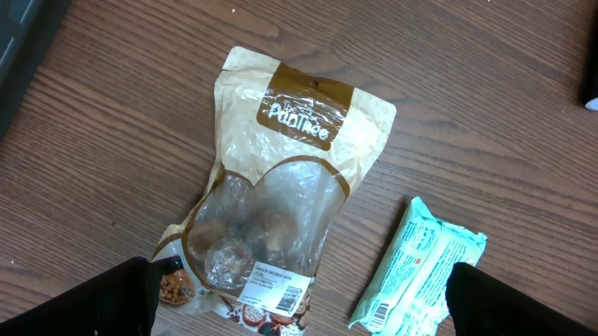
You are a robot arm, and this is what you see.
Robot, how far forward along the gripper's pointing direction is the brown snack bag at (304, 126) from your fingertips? 17.1 centimeters along the approach axis.
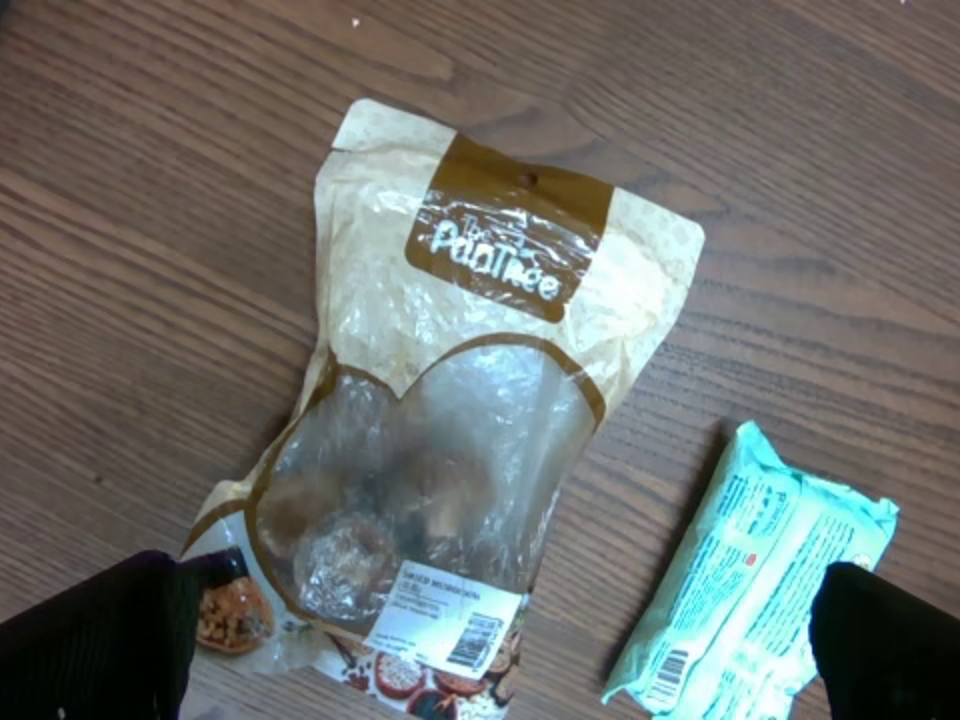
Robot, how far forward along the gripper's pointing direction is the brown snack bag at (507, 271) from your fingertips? 17.1 centimeters along the approach axis.
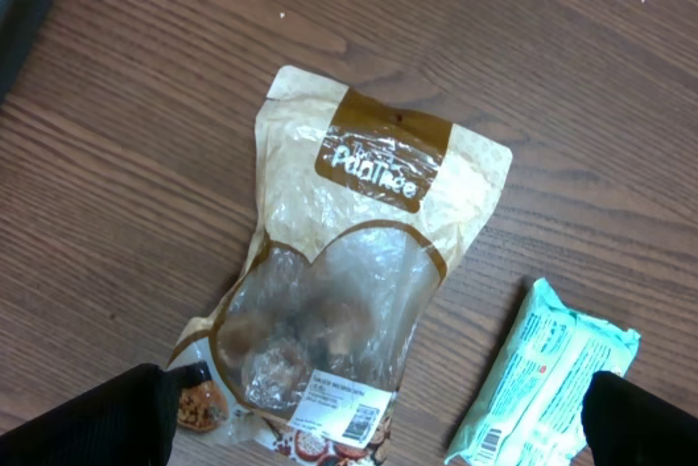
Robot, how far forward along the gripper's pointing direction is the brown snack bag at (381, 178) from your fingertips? 17.1 centimeters along the approach axis.
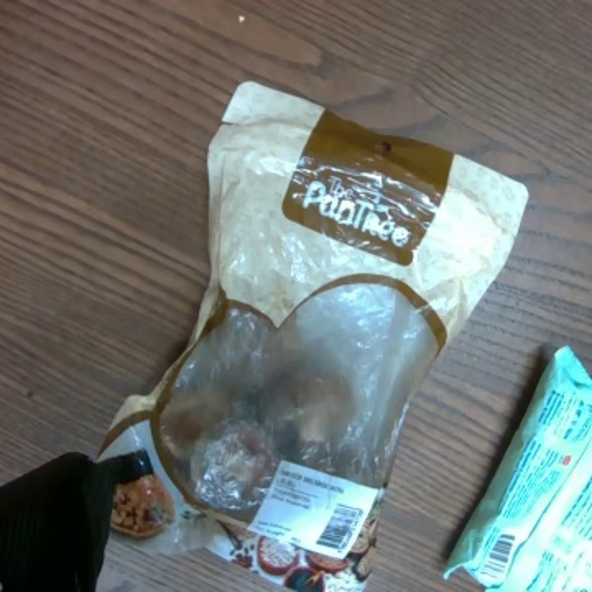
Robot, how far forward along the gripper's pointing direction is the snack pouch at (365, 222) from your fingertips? 17.1 centimeters along the approach axis.
